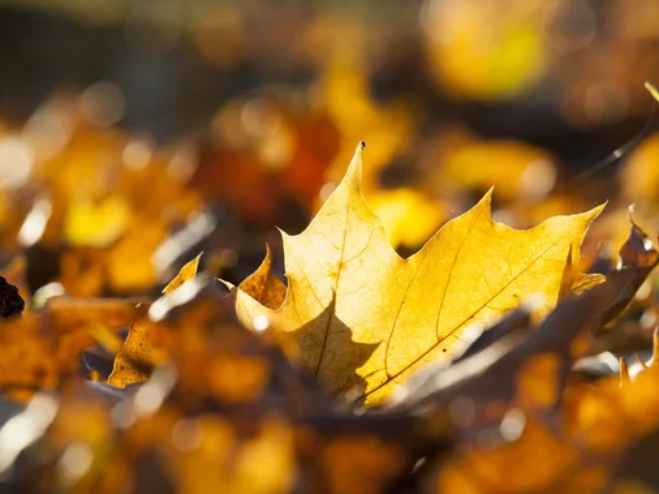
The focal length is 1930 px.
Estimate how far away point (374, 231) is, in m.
0.539
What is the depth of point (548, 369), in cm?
47.3
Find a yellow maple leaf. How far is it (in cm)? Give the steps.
Location: (399, 295)
Edges: (245, 323), (578, 245)
Apparent size = sqrt((578 - 245)^2 + (323 - 245)^2) = 342 px
Actual size ≈ 9.5 cm
Depth = focal length * actual size / apparent size = 1930 * 9.5 / 342 = 53.6 cm
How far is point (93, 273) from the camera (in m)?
0.707
